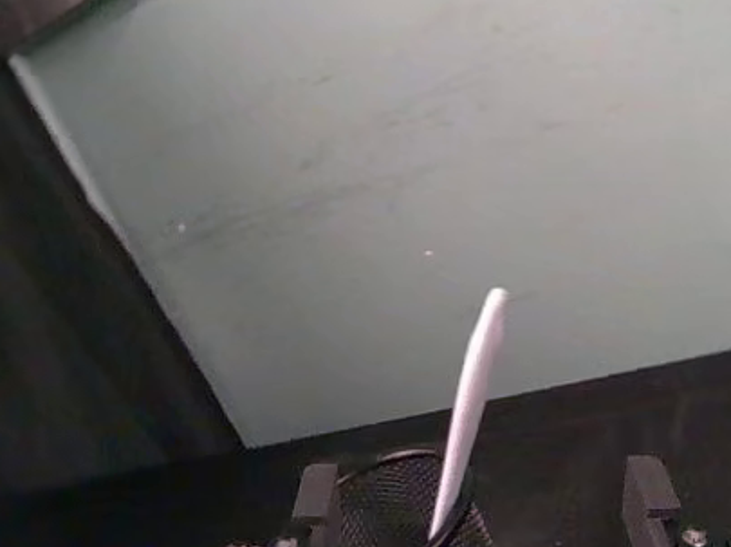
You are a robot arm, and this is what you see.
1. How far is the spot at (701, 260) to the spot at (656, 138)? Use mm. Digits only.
146
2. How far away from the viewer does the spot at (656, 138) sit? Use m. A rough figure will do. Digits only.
0.70
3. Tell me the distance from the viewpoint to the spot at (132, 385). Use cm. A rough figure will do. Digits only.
103
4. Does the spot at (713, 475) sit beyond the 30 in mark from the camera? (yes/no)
No.
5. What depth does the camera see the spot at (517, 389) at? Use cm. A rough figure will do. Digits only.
90
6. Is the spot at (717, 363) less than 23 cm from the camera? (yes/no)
No.
